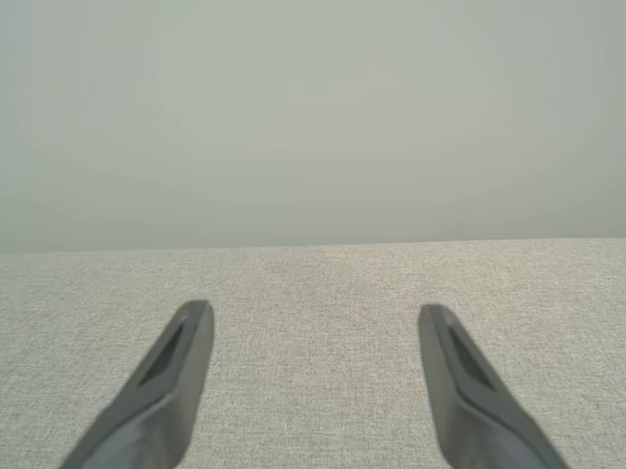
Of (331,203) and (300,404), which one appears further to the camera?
(331,203)

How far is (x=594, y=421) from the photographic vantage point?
0.268m

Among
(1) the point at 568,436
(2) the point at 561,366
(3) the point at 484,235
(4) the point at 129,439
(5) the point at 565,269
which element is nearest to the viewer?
(4) the point at 129,439

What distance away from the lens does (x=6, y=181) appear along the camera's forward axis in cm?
71.4

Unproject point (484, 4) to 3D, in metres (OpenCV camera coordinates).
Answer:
(0.176, -0.235, 0.545)

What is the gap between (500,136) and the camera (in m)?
0.605

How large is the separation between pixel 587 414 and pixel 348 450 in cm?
13.1

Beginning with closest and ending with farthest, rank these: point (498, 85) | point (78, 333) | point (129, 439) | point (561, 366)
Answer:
point (129, 439) → point (561, 366) → point (78, 333) → point (498, 85)

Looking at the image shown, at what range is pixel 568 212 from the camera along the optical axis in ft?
2.096

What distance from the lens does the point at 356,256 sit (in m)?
0.457

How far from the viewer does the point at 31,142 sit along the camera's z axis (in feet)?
2.231

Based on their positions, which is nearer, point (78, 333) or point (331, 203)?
point (78, 333)

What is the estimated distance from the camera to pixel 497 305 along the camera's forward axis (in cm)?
36.6

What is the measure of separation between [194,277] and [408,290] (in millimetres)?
174

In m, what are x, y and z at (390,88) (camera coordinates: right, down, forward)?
(0.088, -0.163, 0.595)

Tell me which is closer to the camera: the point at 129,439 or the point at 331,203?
the point at 129,439

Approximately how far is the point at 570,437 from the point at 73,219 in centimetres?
68.1

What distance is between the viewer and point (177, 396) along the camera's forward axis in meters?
0.082

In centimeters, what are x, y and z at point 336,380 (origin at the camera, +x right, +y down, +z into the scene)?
(1.4, 8.6, 29.9)

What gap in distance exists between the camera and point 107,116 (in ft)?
2.131

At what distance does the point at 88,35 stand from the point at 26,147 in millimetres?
187

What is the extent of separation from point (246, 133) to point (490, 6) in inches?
11.80

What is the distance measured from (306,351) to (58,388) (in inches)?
6.02
